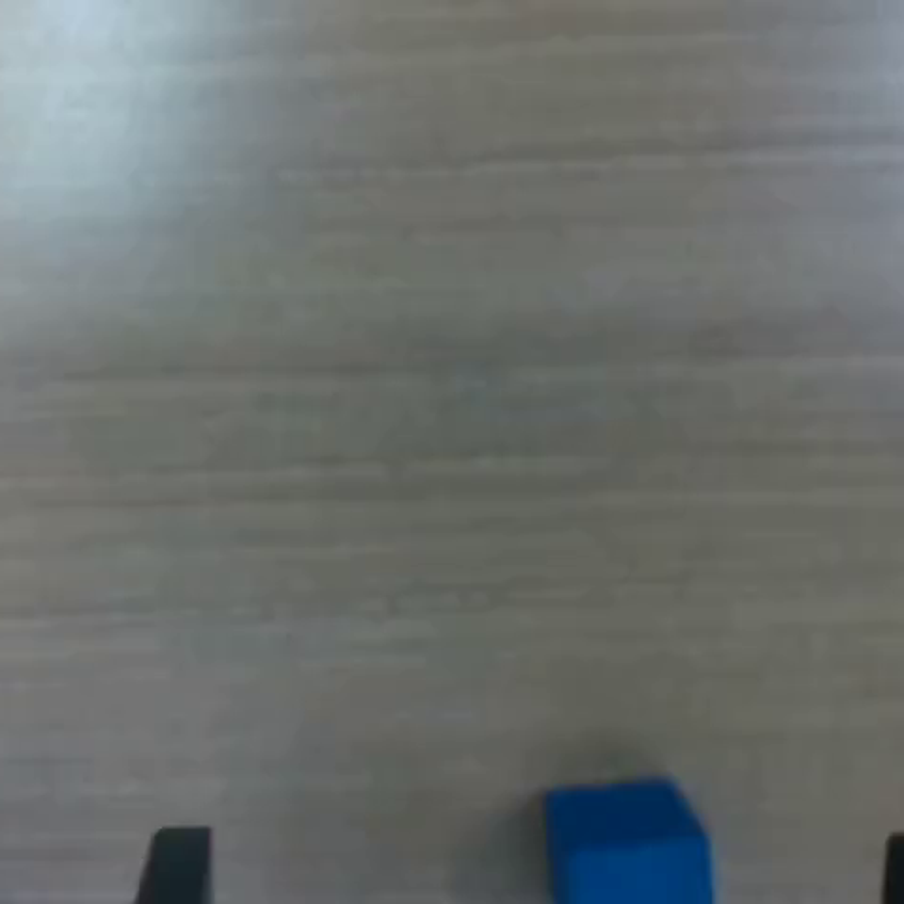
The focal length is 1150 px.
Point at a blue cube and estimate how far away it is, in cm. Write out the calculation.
Location: (629, 842)
Edges: (548, 841), (707, 841)
Size in the image = 707 − 548 = 159 px
Physical size ≈ 2.7 cm
Distance from the camera = focal length × physical size / size in the image = 1150 × 2.7 / 159 = 19.5 cm
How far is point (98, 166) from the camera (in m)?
0.214
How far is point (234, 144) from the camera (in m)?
0.213
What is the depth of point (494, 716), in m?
0.224
